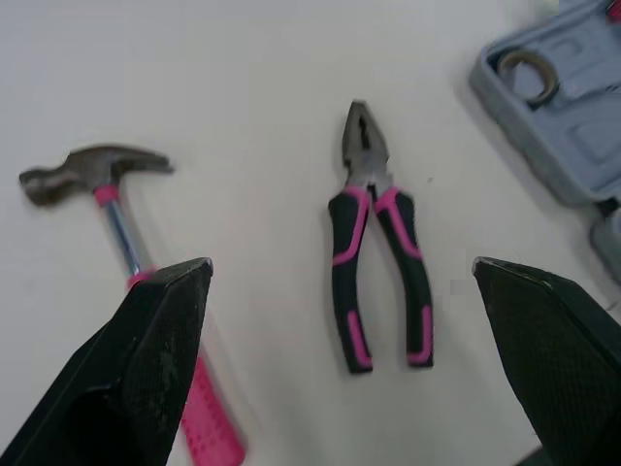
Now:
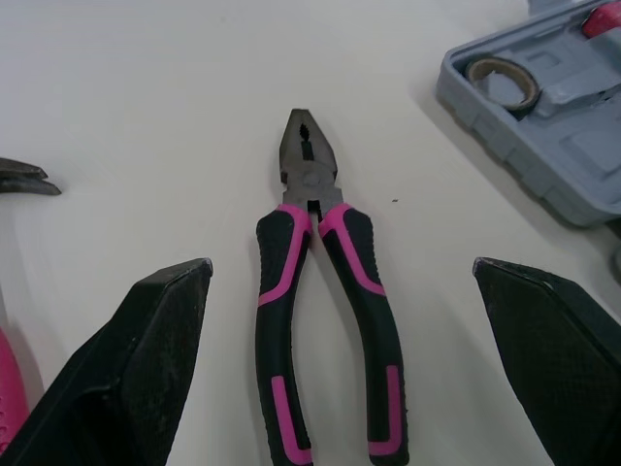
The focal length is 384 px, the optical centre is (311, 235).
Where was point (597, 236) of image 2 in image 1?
[583, 213]
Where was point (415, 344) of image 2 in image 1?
[441, 290]
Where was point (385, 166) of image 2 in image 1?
[424, 150]
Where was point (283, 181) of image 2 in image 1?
[346, 164]
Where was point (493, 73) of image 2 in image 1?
[521, 63]
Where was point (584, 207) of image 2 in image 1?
[576, 193]
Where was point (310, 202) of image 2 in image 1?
[368, 186]
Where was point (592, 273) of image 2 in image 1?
[574, 241]
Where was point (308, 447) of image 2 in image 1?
[369, 356]
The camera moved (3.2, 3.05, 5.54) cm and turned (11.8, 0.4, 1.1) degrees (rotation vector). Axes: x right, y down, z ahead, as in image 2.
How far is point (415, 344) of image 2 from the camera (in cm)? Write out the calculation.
In image 1: (441, 290)
Lens distortion: small
Without the rotation = (441, 290) rotated by (-11.8, -0.4, -1.1) degrees = (447, 371)
Parallax in x = 447 - 415 = 32 px
Pixels from centre = 447 - 311 = 136 px
Depth = (focal length · move right - pixels from centre · move ahead) / parallax = (384 · 3.2 - 136 · 5.54) / 32 = (1228.8 - 753.44) / 32 = 475.36 / 32 = 14.9 cm
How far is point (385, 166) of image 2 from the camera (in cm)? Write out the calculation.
In image 1: (424, 150)
Lens distortion: small
Without the rotation = (424, 150) rotated by (-11.8, -0.4, -1.1) degrees = (418, 228)
Parallax in y = 228 - 166 = 62 px
Pixels from centre = 228 - 235 = -7 px
Depth = (focal length · move down - pixels from centre · move ahead) / parallax = (384 · 3.05 - (-7) · 5.54) / 62 = (1171.2 - (-38.78)) / 62 = 1209.98 / 62 = 19.5 cm
